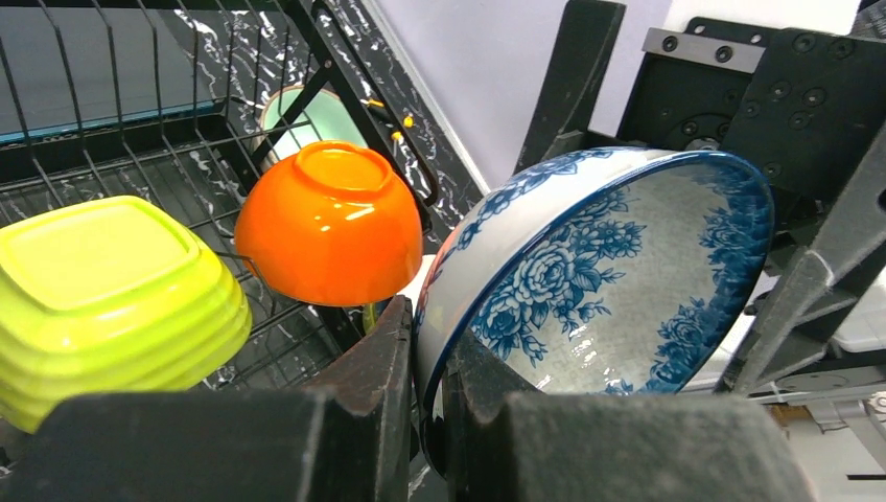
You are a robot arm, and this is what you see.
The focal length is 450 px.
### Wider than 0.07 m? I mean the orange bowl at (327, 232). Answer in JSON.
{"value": true}

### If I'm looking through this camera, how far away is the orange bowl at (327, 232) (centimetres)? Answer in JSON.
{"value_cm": 23.8}

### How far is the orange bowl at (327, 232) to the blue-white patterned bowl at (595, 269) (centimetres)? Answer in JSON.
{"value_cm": 14.1}

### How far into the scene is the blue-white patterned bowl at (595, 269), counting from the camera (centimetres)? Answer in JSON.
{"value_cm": 15.4}

